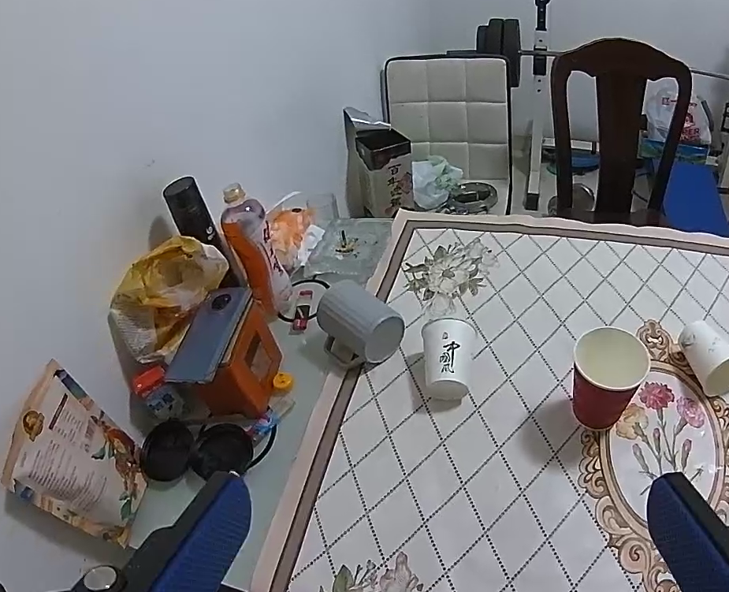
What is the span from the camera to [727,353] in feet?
1.54

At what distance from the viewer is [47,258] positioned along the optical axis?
0.50 m

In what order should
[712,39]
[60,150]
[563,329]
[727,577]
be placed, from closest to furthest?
1. [727,577]
2. [60,150]
3. [563,329]
4. [712,39]

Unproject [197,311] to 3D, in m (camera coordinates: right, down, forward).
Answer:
(-0.231, 0.018, 0.640)

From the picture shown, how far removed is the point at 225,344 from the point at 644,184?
189.4 cm

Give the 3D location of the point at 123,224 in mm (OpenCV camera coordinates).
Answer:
(-340, -104, 614)

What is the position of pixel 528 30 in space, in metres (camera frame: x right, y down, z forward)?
(0.722, -1.289, 1.966)

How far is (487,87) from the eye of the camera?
137.3cm

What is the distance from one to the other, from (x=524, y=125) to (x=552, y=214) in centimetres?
71.2

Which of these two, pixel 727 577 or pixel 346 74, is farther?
pixel 346 74

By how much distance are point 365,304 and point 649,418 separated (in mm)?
397

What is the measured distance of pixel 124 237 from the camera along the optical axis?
62.1 centimetres

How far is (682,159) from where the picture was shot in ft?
5.83

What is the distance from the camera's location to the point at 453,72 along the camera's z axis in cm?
138.8

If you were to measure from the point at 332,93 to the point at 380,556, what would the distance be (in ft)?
3.56

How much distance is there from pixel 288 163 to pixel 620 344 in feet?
2.59

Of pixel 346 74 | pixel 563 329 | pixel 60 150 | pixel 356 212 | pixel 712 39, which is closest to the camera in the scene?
pixel 60 150

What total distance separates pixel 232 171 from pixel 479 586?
0.76 m

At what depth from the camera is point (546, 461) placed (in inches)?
19.84

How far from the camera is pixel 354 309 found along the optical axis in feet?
2.11

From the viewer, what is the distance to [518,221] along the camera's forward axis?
2.755 feet

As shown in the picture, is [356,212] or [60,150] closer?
[60,150]

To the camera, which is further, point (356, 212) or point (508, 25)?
point (508, 25)
